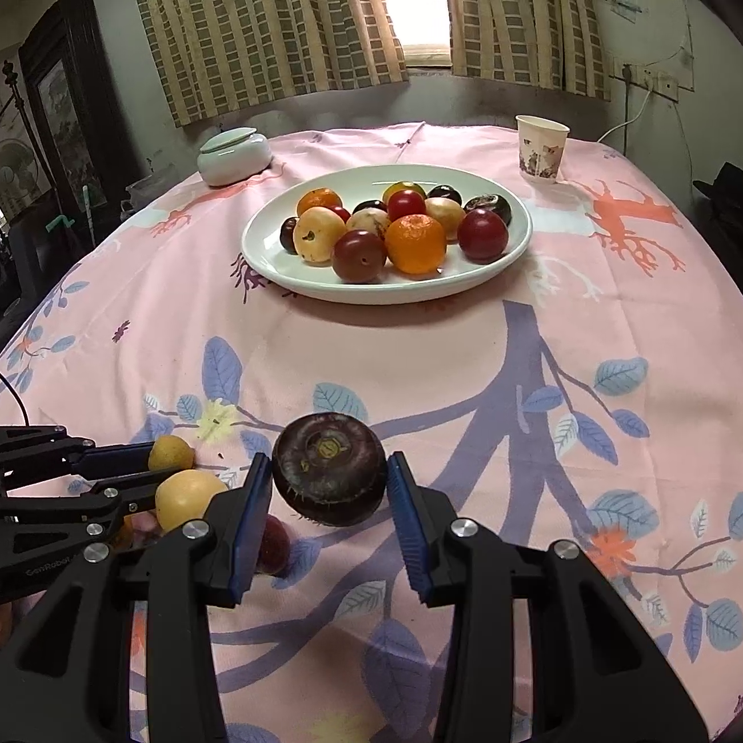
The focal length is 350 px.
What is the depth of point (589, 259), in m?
0.228
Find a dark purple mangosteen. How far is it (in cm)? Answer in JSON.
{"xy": [331, 475], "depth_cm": 11.3}
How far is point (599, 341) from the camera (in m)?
0.179
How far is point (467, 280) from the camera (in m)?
0.200
